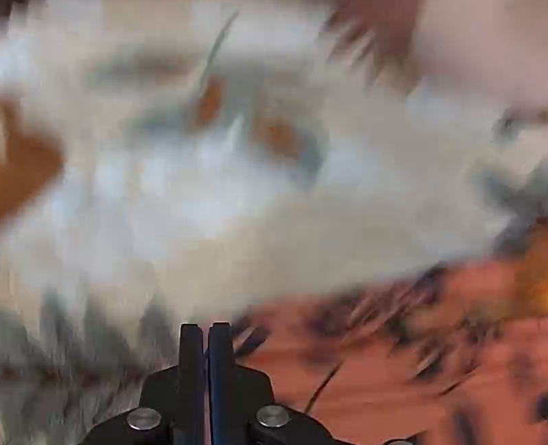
Prompt: is there a cream leaf-patterned blanket here
Response: yes

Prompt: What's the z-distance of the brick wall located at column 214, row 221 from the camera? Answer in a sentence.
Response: I can't tell, because I don't see any brick wall.

Prompt: If I drew a straight line from the surface at column 214, row 165 to the surface at column 349, row 275, how long would it be? Tell me briefly.
Response: I'd say 0.088 metres.

